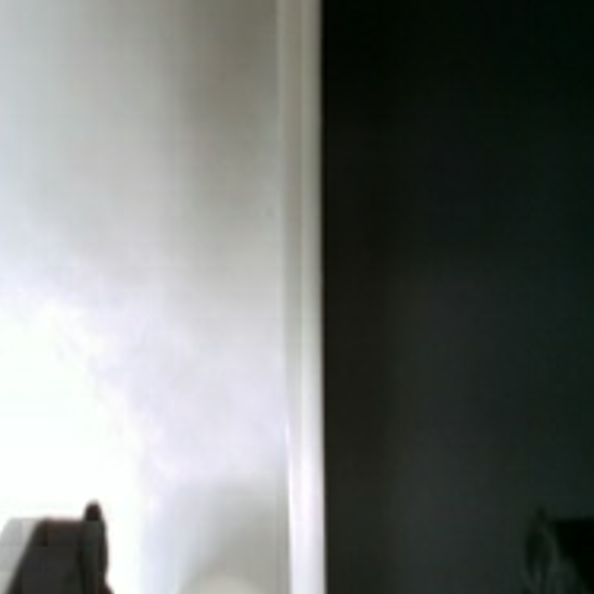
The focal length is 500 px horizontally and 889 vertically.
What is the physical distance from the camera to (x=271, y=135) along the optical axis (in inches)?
4.17

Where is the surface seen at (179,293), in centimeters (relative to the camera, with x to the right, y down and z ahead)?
(-2.6, 0.0, 11.1)

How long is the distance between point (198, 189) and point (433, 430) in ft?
0.21

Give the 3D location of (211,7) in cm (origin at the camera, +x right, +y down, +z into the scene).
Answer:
(-1.7, -3.3, 10.0)

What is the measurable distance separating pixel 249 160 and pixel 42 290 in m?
0.05

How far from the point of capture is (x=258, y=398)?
0.12 m

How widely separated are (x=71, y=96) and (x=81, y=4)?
1.1cm

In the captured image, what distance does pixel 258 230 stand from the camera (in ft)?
0.36

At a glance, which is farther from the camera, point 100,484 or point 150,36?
point 100,484

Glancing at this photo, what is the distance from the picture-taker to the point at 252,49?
0.10 m

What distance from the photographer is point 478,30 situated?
10.4 centimetres

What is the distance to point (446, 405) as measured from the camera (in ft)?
0.39

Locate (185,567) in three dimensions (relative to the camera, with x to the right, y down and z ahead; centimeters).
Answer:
(-2.8, 3.8, 12.6)

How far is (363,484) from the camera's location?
0.12 meters

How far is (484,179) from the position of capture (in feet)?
0.36

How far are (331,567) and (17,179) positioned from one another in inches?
3.47

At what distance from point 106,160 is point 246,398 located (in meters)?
0.04

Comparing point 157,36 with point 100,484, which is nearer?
point 157,36

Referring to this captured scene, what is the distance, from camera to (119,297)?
4.35 inches

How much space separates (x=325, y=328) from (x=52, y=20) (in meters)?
0.07

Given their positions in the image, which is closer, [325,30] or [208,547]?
[325,30]
